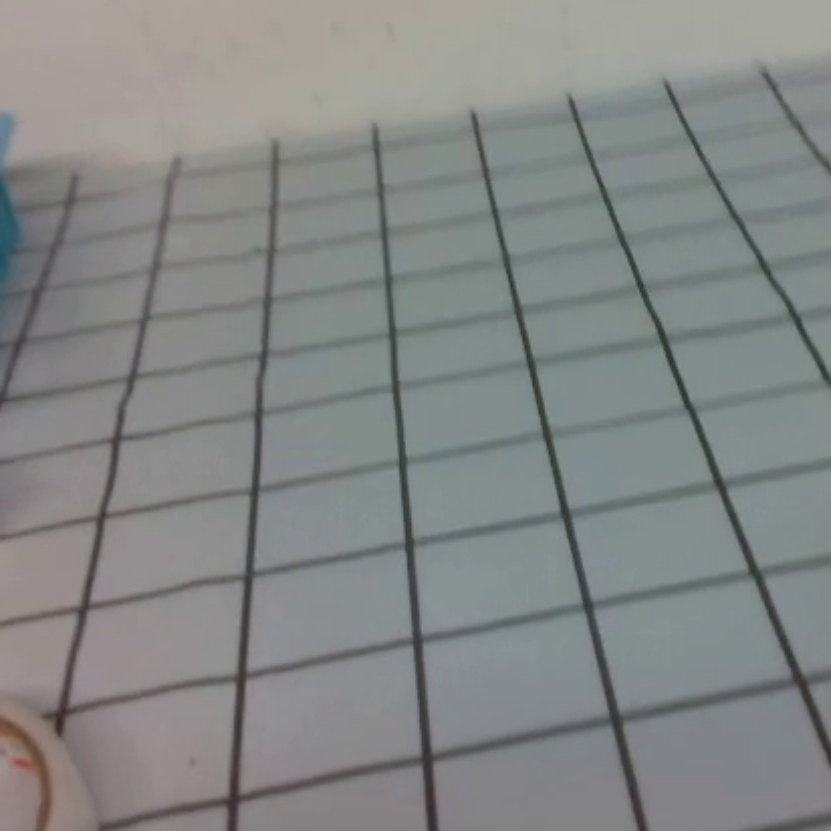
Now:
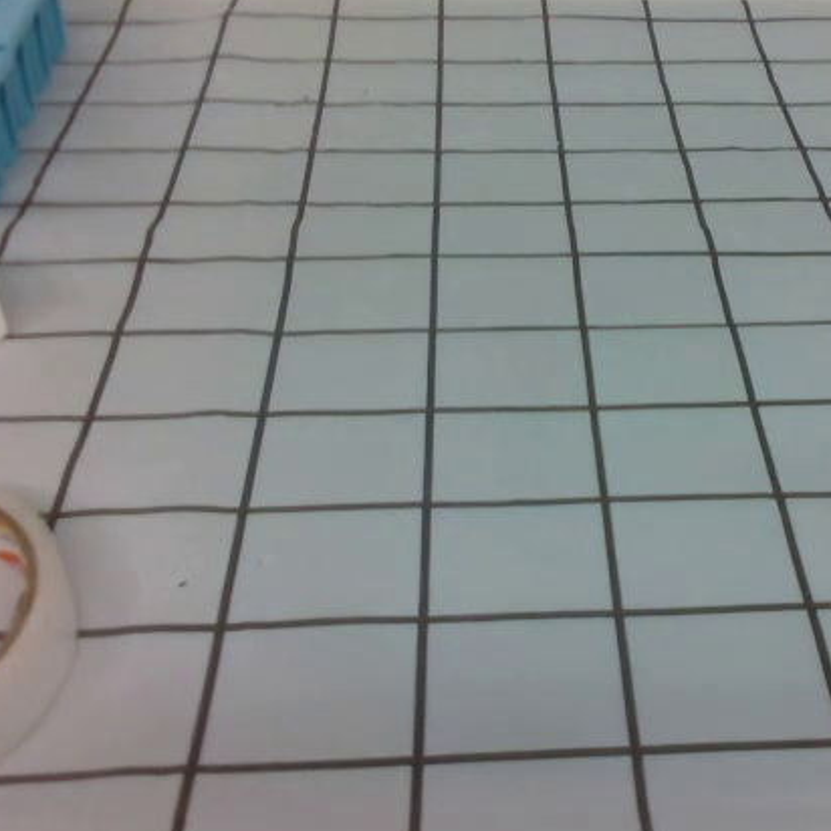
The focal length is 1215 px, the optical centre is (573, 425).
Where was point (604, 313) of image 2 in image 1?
[565, 417]
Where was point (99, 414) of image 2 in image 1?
[93, 602]
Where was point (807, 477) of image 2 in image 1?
[782, 548]
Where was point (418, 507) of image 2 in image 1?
[409, 644]
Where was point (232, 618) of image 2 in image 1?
[244, 788]
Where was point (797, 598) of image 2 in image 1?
[786, 672]
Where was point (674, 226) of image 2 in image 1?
[623, 317]
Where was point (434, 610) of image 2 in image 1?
[437, 747]
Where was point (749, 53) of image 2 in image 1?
[676, 132]
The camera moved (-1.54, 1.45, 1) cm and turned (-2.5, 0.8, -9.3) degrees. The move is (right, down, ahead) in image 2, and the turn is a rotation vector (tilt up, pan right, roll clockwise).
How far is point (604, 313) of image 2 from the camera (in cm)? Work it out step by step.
Match in image 1: (565, 417)
Lens distortion: small
Without the rotation = (565, 417) rotated by (2.5, -0.8, 9.3) degrees = (554, 362)
Shift in x = 554 - 604 = -50 px
Pixels from centre = 554 - 573 = -19 px
Depth = (focal length * move right - pixels from centre * move ahead) / shift = (1215 * (-1.54) - (-19) * 1) / (-50) = (-1871.1 - (-19)) / (-50) = -1852.1 / (-50) = 37.0 cm
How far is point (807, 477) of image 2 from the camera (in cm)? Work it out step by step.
Match in image 1: (782, 548)
Lens distortion: small
Without the rotation = (782, 548) rotated by (2.5, -0.8, 9.3) degrees = (746, 525)
Shift in x = 746 - 807 = -61 px
Pixels from centre = 746 - 573 = 173 px
Depth = (focal length * move right - pixels from centre * move ahead) / shift = (1215 * (-1.54) - 173 * 1) / (-61) = (-1871.1 - 173) / (-61) = -2044.1 / (-61) = 33.5 cm
